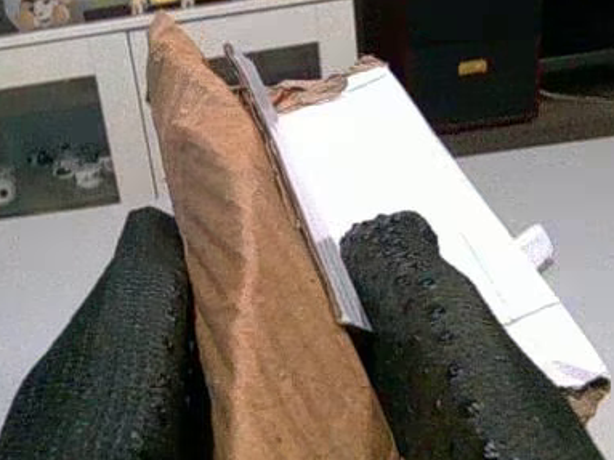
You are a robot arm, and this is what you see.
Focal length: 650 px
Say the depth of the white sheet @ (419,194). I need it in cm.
14
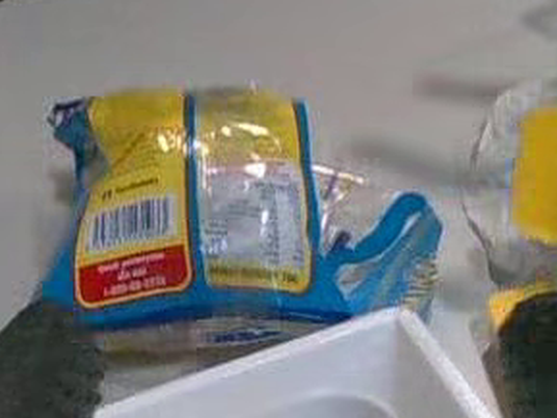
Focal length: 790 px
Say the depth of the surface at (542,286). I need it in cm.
23
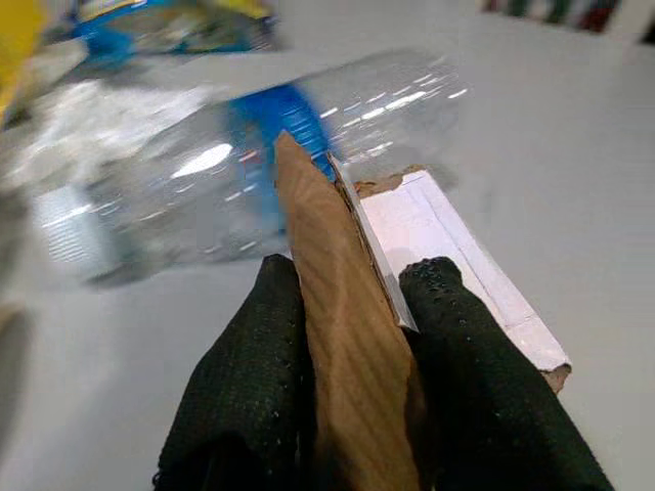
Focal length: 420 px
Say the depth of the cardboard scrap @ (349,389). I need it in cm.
6
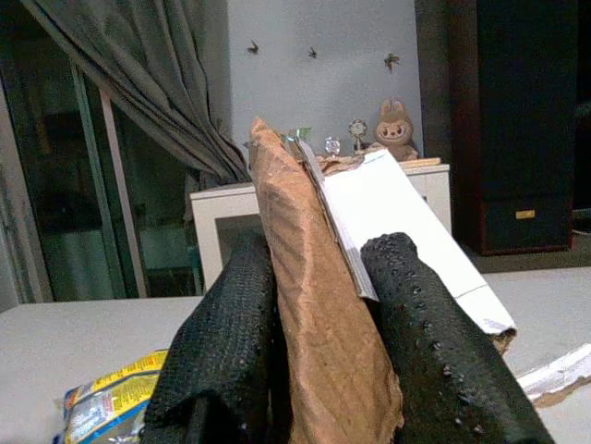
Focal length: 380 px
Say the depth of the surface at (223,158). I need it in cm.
136
